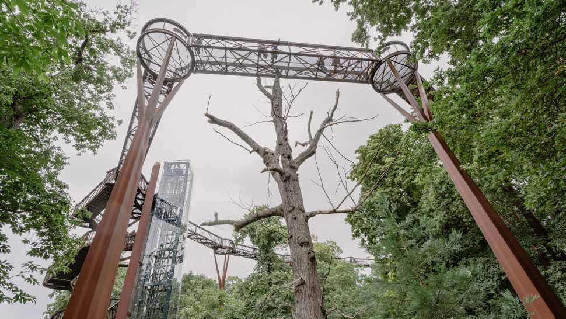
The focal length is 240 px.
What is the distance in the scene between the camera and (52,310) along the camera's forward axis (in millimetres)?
11625

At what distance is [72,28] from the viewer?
2.08m

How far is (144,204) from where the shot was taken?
7.74 m

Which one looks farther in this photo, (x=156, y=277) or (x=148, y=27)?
(x=156, y=277)

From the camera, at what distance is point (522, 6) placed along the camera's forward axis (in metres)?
2.49

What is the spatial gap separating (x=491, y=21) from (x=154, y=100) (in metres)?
4.27

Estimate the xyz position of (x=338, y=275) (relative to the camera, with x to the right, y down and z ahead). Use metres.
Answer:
(2.55, 5.30, 10.77)

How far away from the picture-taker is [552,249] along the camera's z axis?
5.91m

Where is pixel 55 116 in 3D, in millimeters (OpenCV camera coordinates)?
(-5414, -1019, 5590)

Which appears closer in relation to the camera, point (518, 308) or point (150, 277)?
point (518, 308)

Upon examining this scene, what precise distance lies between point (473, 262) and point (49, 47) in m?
9.08

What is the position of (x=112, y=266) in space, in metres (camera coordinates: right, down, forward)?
(-1.38, 0.87, 1.91)

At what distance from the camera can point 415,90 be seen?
6.83 m

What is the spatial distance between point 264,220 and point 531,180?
7.85m

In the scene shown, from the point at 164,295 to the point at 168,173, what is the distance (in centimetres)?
421

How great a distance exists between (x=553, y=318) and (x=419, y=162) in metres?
4.19

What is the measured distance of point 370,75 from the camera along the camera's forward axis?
6449 millimetres

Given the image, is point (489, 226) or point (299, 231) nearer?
point (299, 231)

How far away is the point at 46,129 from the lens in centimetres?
605

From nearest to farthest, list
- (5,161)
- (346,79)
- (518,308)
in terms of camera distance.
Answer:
1. (518,308)
2. (5,161)
3. (346,79)

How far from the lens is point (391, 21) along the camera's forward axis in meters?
5.34

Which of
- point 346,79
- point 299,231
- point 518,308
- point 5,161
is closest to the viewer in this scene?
point 299,231

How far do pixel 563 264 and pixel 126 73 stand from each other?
43.7 ft
